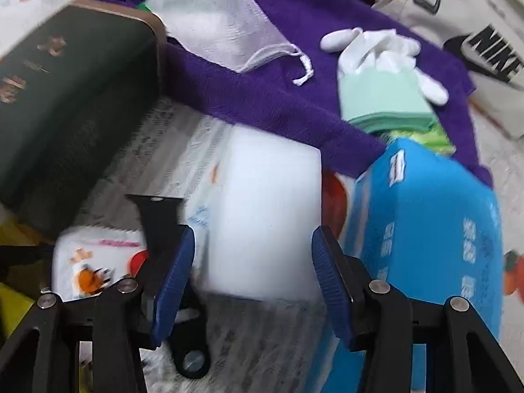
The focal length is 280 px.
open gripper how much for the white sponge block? That'd be about 5 cm.
